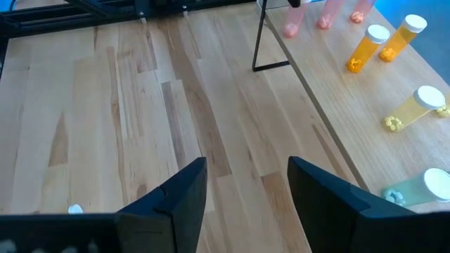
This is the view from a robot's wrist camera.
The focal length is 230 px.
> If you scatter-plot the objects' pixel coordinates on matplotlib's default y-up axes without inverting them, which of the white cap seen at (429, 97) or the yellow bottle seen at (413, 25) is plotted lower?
The yellow bottle
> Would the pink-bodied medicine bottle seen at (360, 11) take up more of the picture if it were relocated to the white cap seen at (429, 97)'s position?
Yes
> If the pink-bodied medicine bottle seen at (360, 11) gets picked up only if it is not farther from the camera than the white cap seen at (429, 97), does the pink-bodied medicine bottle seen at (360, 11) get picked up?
No
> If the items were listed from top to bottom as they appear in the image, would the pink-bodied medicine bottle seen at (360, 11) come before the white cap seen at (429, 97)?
Yes
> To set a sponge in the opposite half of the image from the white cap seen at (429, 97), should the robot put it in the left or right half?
Left
